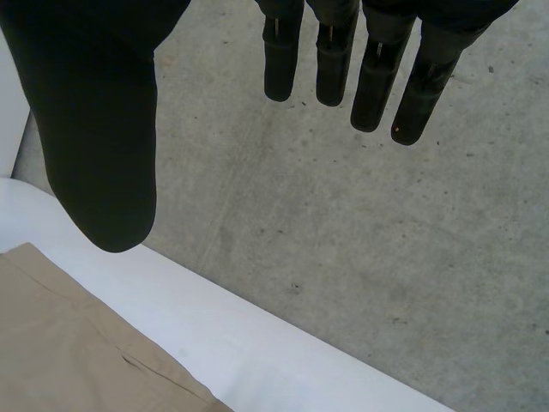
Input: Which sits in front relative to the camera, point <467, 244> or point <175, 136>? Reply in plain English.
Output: Of point <467, 244> and point <175, 136>, nearest the camera position is point <467, 244>.
